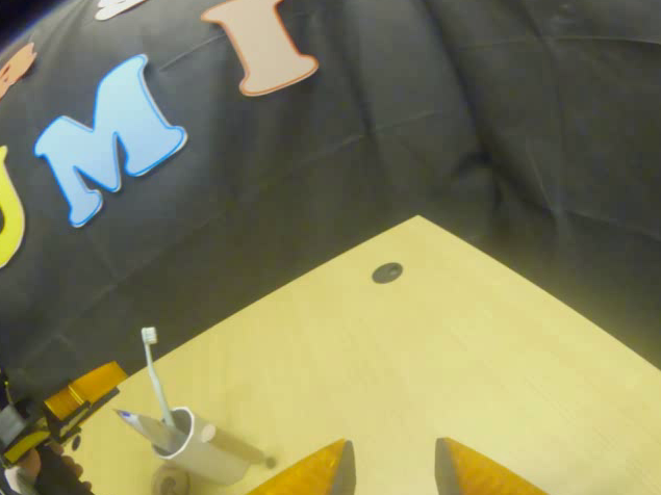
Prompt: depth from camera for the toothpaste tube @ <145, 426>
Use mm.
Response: 254

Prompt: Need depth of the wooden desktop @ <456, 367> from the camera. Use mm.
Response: 330

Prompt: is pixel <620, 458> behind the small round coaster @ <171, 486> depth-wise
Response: nope

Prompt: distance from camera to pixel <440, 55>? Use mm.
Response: 594

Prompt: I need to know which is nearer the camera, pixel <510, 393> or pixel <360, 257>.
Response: pixel <510, 393>

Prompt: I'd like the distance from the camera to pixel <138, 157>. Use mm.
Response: 587

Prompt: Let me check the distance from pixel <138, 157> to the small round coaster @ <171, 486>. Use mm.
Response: 656

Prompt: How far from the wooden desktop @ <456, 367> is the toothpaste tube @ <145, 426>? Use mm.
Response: 349

